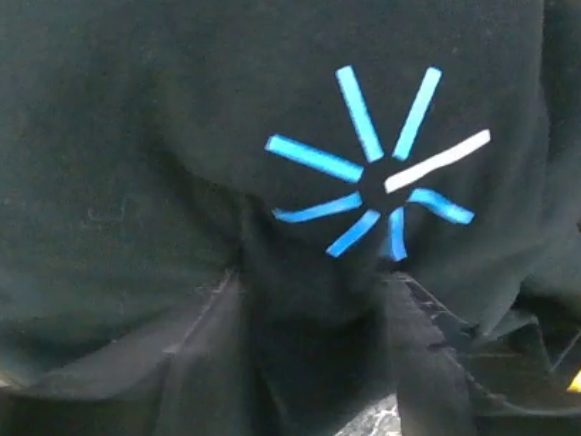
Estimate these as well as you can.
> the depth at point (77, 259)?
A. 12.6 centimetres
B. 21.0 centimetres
A.
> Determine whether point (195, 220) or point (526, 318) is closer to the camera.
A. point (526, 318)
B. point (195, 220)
B.
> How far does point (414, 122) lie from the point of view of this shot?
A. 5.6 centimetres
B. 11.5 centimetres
B.
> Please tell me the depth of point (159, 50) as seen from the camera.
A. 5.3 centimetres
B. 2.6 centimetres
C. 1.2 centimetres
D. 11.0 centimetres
D.
